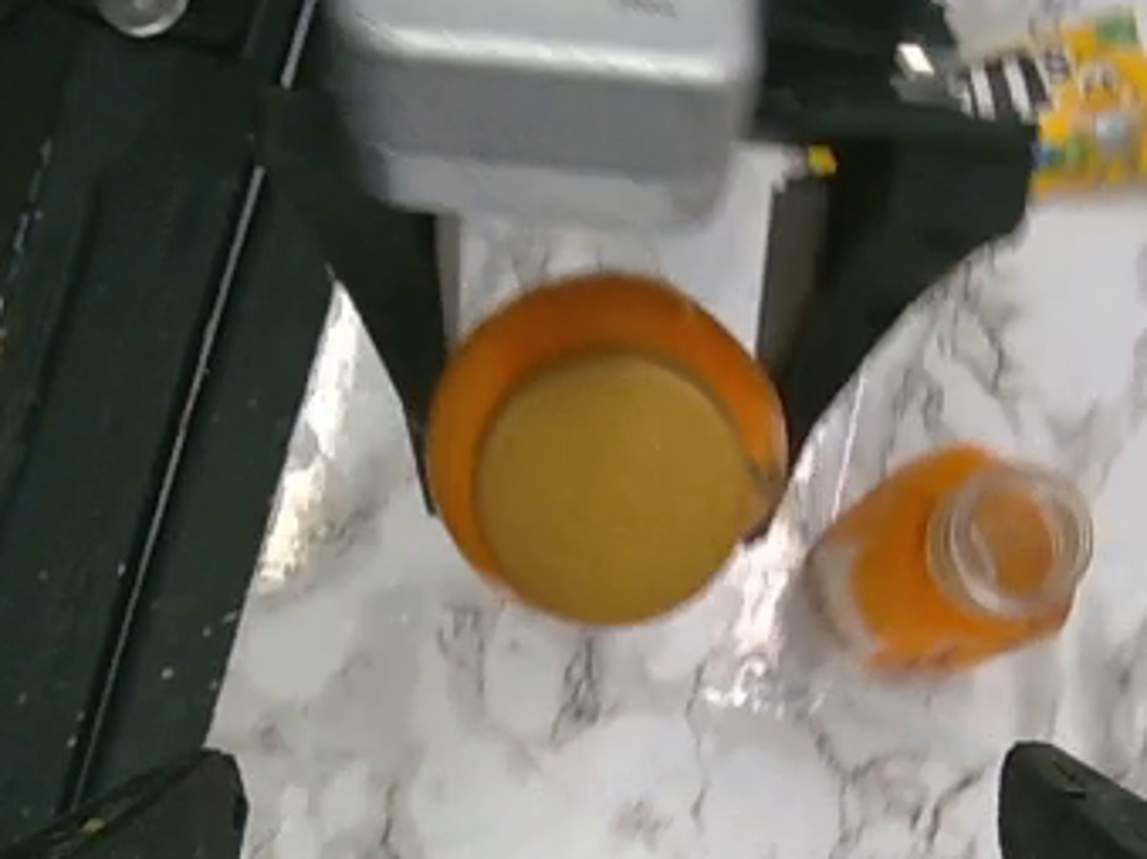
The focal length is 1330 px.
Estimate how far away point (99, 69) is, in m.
0.43
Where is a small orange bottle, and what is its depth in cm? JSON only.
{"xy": [955, 566], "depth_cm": 33.5}
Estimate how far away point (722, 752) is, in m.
0.43
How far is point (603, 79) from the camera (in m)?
0.13
